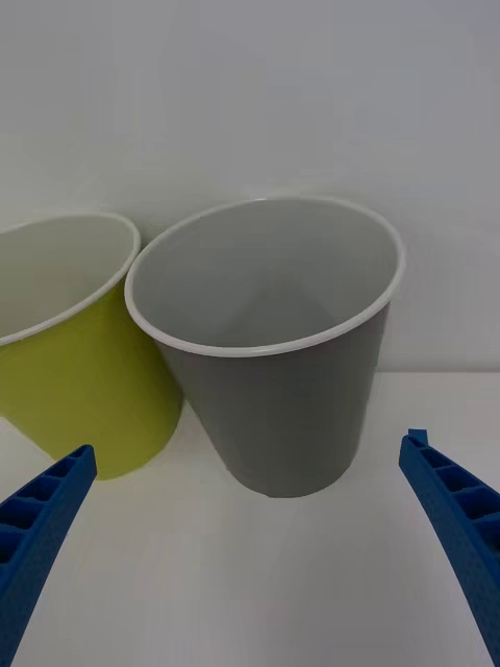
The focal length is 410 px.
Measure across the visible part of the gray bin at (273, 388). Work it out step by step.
True size: about 19.3 cm
Opposite edges: (126, 300), (375, 366)
Apparent size = sqrt((375 - 126)^2 + (366 - 300)^2) = 258 px
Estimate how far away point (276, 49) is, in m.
0.296
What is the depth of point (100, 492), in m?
0.442
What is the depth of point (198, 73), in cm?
31.5
